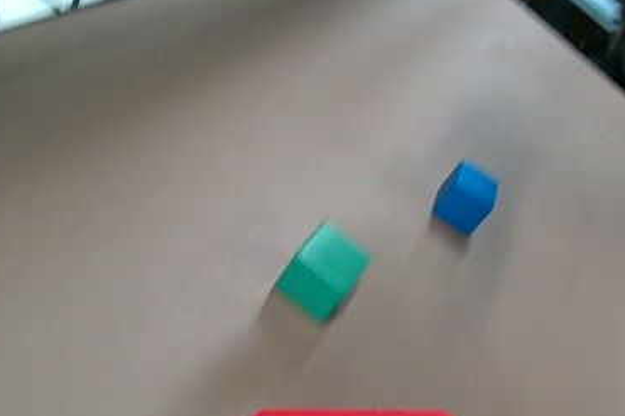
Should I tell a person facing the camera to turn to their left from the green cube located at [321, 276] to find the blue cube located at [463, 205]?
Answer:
yes
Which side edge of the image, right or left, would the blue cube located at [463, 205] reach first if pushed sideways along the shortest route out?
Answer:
right
